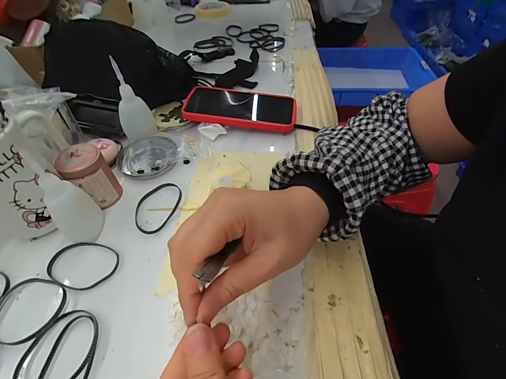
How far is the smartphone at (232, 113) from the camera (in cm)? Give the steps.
Edge pixels: (184, 102), (296, 116)
Physical span parallel to the image plane ~ 17.4 cm
Span in the image = sqrt((296 - 184)**2 + (116 - 102)**2) = 113 px
Focal length ~ 270 px
Distance from the camera = focal length * physical span / span in the image = 270 * 17.4 / 113 = 41.6 cm
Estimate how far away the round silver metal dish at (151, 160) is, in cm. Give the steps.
Edge pixels: (117, 167), (178, 147)
Physical span parallel to the image plane ~ 8.6 cm
Span in the image = sqrt((178 - 117)**2 + (167 - 147)**2) = 64 px
Distance from the camera = focal length * physical span / span in the image = 270 * 8.6 / 64 = 36.3 cm
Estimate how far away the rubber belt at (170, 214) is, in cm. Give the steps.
Edge pixels: (174, 183), (139, 230)
Physical span parallel to the image plane ~ 6.8 cm
Span in the image = sqrt((174 - 139)**2 + (230 - 183)**2) = 59 px
Distance from the camera = focal length * physical span / span in the image = 270 * 6.8 / 59 = 31.1 cm
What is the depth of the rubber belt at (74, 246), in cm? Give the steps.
Edge pixels: (47, 265), (119, 265)
Physical span parallel to the image plane ~ 7.2 cm
Span in the image = 119 - 47 = 72 px
Distance from the camera = focal length * physical span / span in the image = 270 * 7.2 / 72 = 27.0 cm
